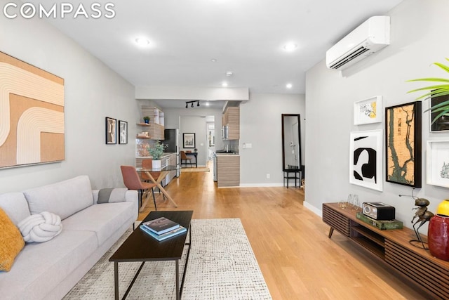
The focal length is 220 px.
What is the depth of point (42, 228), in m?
1.733
